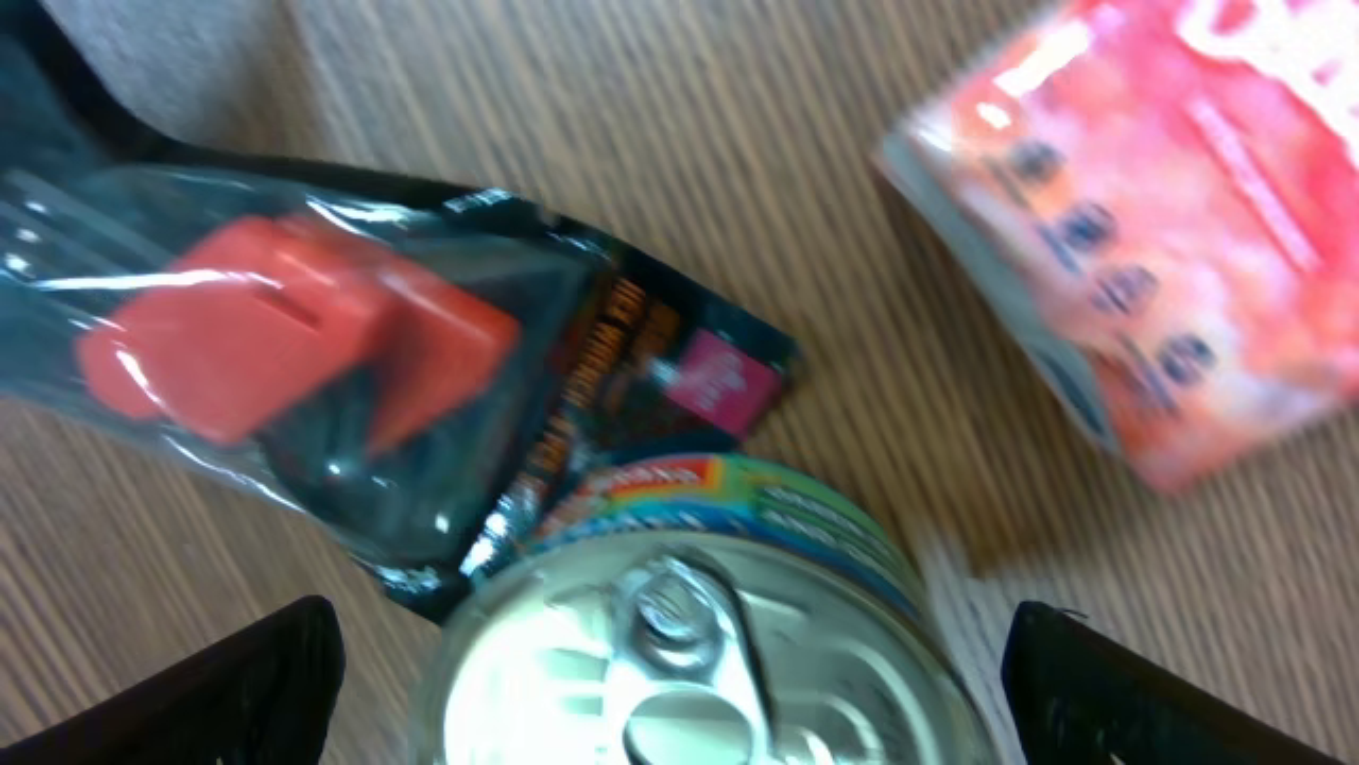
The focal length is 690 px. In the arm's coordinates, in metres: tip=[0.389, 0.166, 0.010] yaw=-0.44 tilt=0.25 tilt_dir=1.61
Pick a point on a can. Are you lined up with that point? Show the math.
Can: pixel (701, 630)
Spot straight below the gripper: (671, 633)
Offset right in the picture ≈ 0.005 m
Offset up in the picture ≈ 0.011 m
Picture right, in the arm's axes = (cos(yaw), sin(yaw)) = (cos(-0.44), sin(-0.44)) = (0.905, -0.426)
Picture up, in the arm's axes = (-sin(yaw), cos(yaw)) = (0.426, 0.905)
Move = offset right × picture right + offset up × picture up = 0.005 × (0.905, -0.426) + 0.011 × (0.426, 0.905) = (0.009, 0.008) m
New position = tip + move = (0.389, 0.166) + (0.009, 0.008) = (0.398, 0.174) m
Length of the move = √(0.009² + 0.008²) = 0.012 m
Lined up (within 0.02 m)? 0.012 < 0.02, so yes
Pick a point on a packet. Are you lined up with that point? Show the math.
Packet: pixel (393, 347)
Spot straight below the gripper: (671, 633)
Offset right in the picture ≈ -0.041 m
Offset up in the picture ≈ 0.038 m
Picture right, in the arm's axes = (cos(yaw), sin(yaw)) = (cos(-0.44), sin(-0.44)) = (0.905, -0.426)
Picture up, in the arm's axes = (-sin(yaw), cos(yaw)) = (0.426, 0.905)
Move = offset right × picture right + offset up × picture up = -0.041 × (0.905, -0.426) + 0.038 × (0.426, 0.905) = (-0.021, 0.052) m
New position = tip + move = (0.389, 0.166) + (-0.021, 0.052) = (0.368, 0.218) m
Length of the move = √((-0.021)² + 0.052²) = 0.056 m
Lined up (within 0.02 m)? 0.056 ≥ 0.02, so no
